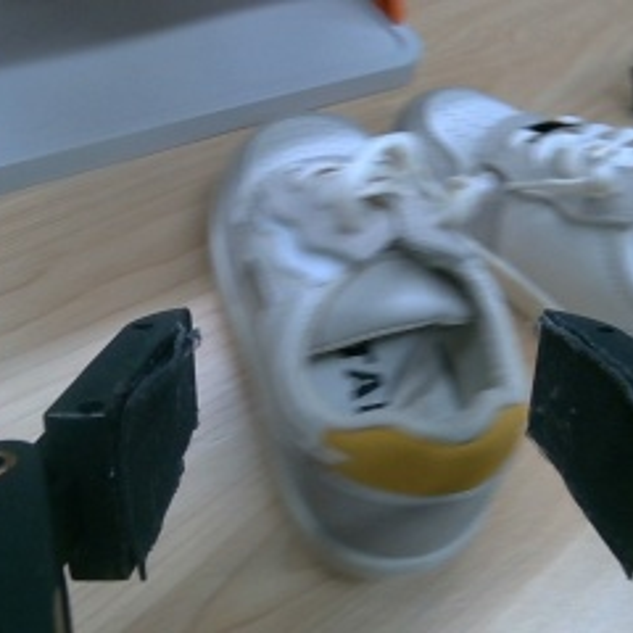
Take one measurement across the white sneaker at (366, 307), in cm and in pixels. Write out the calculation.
True size ≈ 15.3 cm
Edge pixels: (326, 117), (422, 568)
Size in the image = √((422 - 326)² + (568 - 117)²) = 461 px
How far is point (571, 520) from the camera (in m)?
0.181
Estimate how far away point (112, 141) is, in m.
0.230
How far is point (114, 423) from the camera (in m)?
0.069
